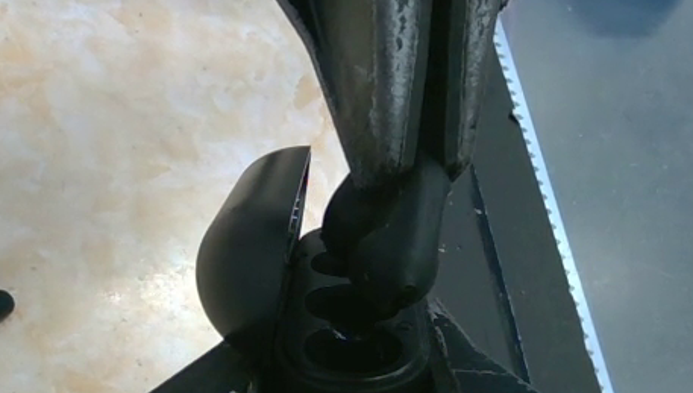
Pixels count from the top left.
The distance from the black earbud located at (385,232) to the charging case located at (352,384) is 0.021 meters.
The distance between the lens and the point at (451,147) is 0.096 meters.
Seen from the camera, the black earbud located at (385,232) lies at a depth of 0.091 meters.
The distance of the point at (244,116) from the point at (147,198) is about 0.080 meters.
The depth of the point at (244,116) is 0.386 meters.
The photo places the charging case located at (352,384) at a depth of 0.089 meters.
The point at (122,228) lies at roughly 0.326 meters from the camera.
